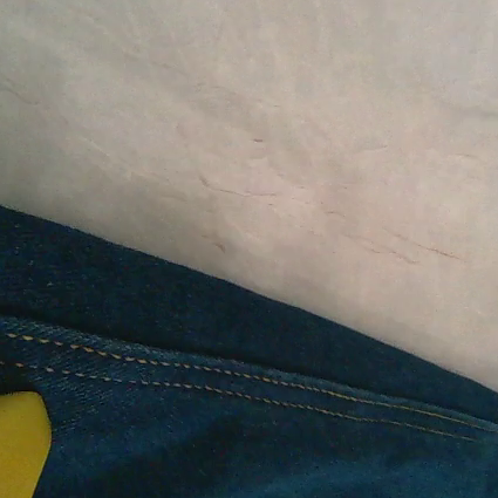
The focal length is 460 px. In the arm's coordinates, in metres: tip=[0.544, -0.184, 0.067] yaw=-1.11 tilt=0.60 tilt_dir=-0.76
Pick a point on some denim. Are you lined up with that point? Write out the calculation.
Denim: at (204, 400)
Going straight down, the gripper lands at: (213, 355)
Offset right in the image ≈ -0.003 m
Offset up in the image ≈ -0.012 m
Image right, in the arm's axes = (cos(yaw), sin(yaw)) = (cos(-1.11), sin(-1.11)) = (0.445, -0.896)
Image up, in the arm's axes = (-sin(yaw), cos(yaw)) = (0.896, 0.445)
Move = offset right × image right + offset up × image up = -0.003 × (0.445, -0.896) + (-0.012) × (0.896, 0.445) = (-0.012, -0.003) m
Goal = tip + move = (0.544, -0.184) + (-0.012, -0.003) = (0.532, -0.187) m
Length of the move = √((-0.012)² + (-0.003)²) = 0.012 m
Lined up (within 0.02 m)? 0.012 < 0.02, so yes
